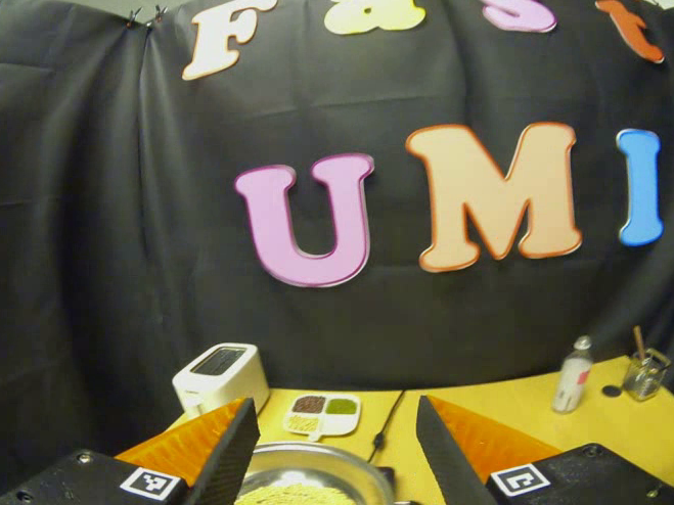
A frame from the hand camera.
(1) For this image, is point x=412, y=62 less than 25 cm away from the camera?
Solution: no
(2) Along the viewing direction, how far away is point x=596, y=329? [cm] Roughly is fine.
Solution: 61 cm
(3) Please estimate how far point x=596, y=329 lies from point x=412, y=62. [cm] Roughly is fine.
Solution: 84 cm
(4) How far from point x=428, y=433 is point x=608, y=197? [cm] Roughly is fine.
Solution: 74 cm
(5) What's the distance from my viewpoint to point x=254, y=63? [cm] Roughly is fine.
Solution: 67 cm
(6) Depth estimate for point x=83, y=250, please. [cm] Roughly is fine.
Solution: 65 cm
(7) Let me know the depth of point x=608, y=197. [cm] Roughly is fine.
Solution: 54 cm
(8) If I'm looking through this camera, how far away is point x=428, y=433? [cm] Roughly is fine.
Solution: 12 cm
